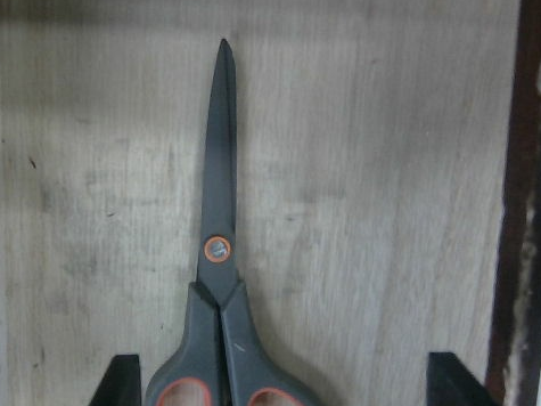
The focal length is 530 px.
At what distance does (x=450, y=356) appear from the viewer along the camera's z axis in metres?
0.147

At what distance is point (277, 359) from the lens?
9.19 inches

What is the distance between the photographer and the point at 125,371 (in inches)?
5.35

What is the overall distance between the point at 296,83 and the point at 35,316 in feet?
0.473

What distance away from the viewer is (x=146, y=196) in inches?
8.32

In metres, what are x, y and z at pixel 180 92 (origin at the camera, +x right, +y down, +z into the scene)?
(-0.035, -0.043, 0.204)

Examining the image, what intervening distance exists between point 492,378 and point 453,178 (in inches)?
3.67

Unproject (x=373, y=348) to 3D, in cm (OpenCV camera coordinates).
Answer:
(4.5, 6.4, 23.8)

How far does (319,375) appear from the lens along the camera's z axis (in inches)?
9.37

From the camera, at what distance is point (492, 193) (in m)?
0.228

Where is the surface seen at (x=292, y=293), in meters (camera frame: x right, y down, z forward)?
(0.009, 0.039, 0.228)

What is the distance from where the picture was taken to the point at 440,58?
0.695ft

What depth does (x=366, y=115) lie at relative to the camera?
0.214 meters

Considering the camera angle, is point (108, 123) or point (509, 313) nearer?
point (509, 313)

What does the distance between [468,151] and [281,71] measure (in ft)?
0.277

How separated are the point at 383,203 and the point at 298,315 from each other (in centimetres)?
6.0

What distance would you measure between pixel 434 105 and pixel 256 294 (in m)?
0.107

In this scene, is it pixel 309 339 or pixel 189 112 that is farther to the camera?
pixel 309 339

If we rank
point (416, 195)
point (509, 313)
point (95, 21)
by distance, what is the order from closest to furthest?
point (509, 313) → point (95, 21) → point (416, 195)

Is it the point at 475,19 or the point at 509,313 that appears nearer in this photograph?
the point at 509,313

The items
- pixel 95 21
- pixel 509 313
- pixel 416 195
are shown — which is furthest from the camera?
pixel 416 195

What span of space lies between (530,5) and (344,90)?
3.31 inches

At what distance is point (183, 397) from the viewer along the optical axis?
0.763 ft
